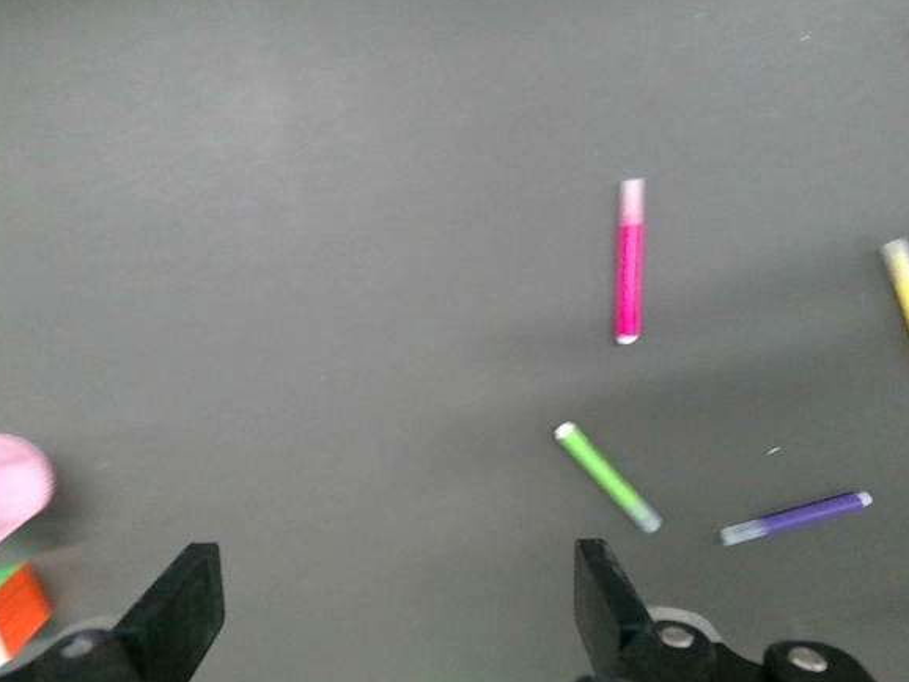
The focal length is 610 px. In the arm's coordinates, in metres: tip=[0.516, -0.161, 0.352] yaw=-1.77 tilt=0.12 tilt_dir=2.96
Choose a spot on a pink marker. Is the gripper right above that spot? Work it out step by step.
Pink marker: pixel (631, 190)
Where the gripper would land: (425, 338)
Offset right in the picture: about 0.167 m
Offset up in the picture: about 0.116 m
Picture right, in the arm's axes = (cos(yaw), sin(yaw)) = (cos(-1.77), sin(-1.77)) = (-0.198, -0.980)
Picture up, in the arm's axes = (-sin(yaw), cos(yaw)) = (0.980, -0.198)
Move = offset right * picture right + offset up * picture up = 0.167 * (-0.198, -0.980) + 0.116 * (0.980, -0.198) = (0.081, -0.187) m
Goal = tip + move = (0.516, -0.161) + (0.081, -0.187) = (0.597, -0.348) m
Distance to move = sqrt(0.081^2 + (-0.187)^2) = 0.204 m
Lined up (within 0.02 m)? 0.204 >= 0.02, so no
